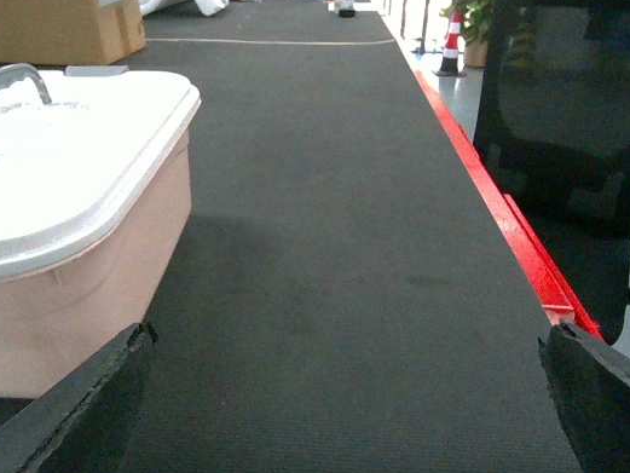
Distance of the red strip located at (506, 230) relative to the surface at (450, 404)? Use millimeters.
Approx. 274 millimeters
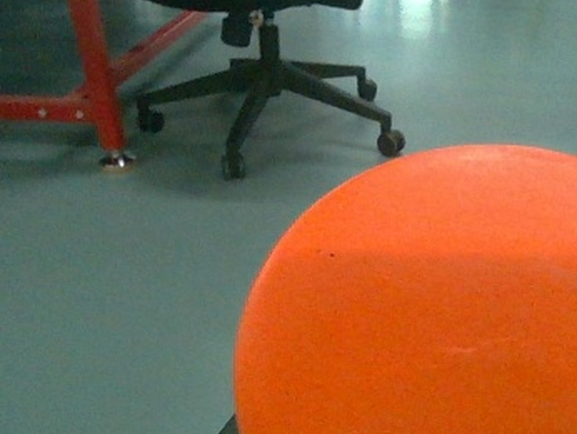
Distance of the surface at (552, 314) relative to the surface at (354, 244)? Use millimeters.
Approx. 20 millimeters
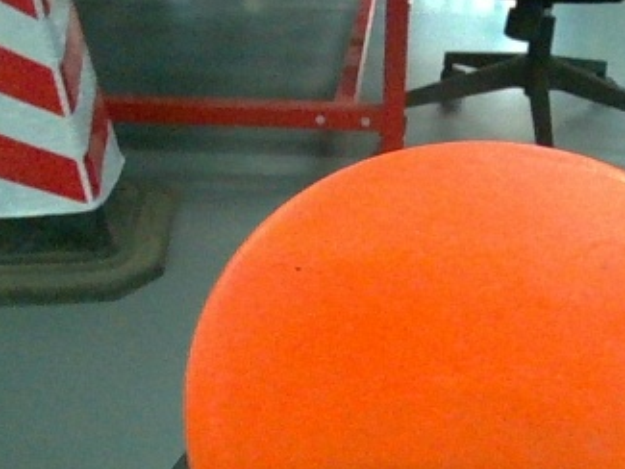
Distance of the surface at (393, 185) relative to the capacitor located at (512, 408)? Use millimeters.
Approx. 21 millimeters
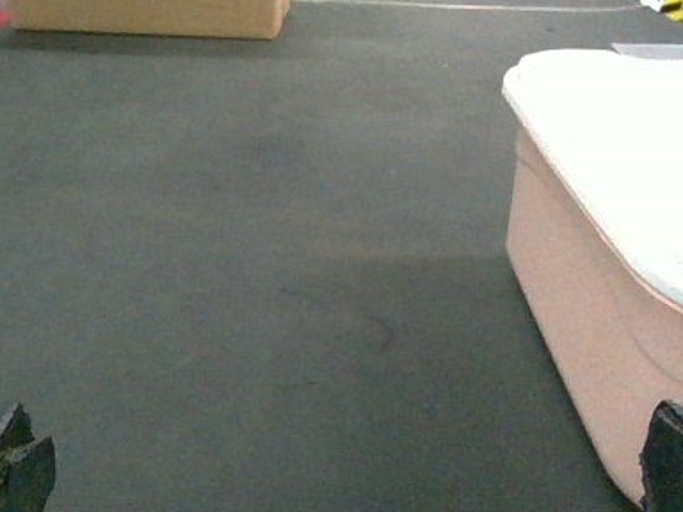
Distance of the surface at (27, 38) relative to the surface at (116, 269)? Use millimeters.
Approx. 804 millimeters
